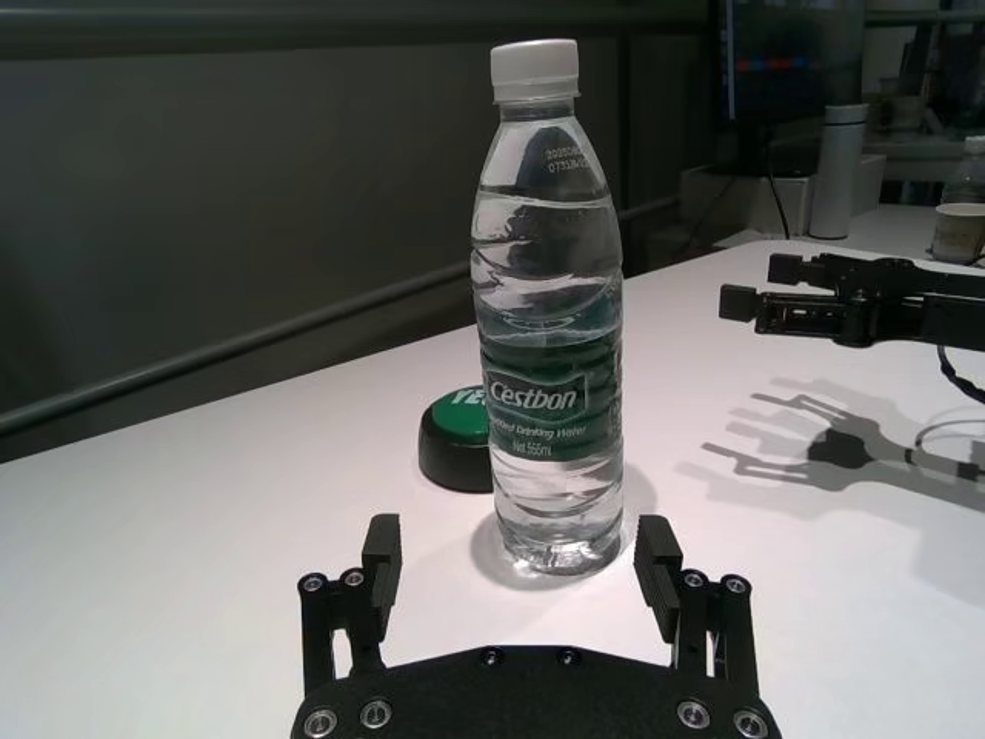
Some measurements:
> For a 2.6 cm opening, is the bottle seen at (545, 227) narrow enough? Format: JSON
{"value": false}
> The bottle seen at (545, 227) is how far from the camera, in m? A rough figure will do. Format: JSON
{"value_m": 0.23}
